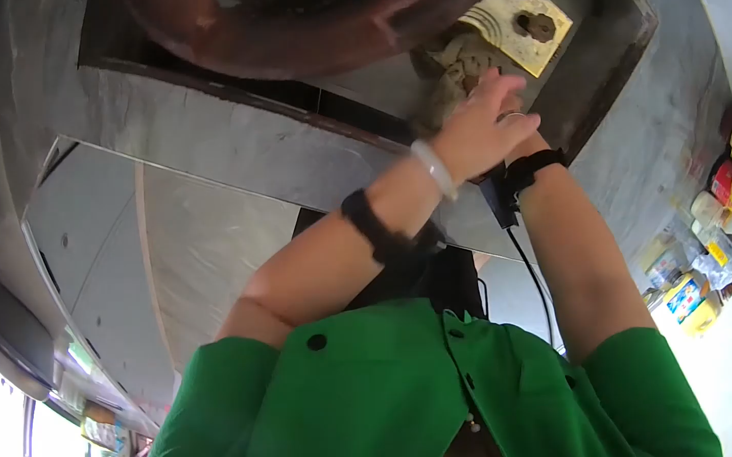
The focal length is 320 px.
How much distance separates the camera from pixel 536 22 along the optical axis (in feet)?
0.84

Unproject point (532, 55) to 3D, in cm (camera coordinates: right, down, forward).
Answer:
(19.9, -21.1, 30.2)

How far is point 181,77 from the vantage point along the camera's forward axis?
0.845 ft

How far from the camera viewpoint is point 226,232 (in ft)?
4.65

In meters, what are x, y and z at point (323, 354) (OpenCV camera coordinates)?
(-0.027, 0.077, 0.181)

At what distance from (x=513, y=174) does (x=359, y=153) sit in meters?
0.17

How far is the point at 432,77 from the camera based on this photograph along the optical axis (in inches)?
15.82

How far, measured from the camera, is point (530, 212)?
0.30 metres

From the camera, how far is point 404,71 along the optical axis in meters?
0.45

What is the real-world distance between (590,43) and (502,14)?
0.23m

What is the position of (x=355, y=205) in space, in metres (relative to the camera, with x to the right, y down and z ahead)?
(-0.009, -0.020, 0.276)

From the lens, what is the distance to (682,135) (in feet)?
1.16

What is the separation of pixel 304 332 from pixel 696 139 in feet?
2.62

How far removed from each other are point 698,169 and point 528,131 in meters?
0.69

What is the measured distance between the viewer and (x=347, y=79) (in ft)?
1.49

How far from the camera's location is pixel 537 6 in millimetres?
259
